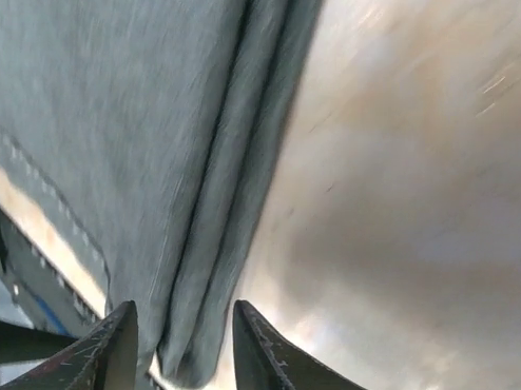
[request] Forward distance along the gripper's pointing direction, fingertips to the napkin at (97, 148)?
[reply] 4.0 in.
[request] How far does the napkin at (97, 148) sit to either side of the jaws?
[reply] Left: 1.8 in.
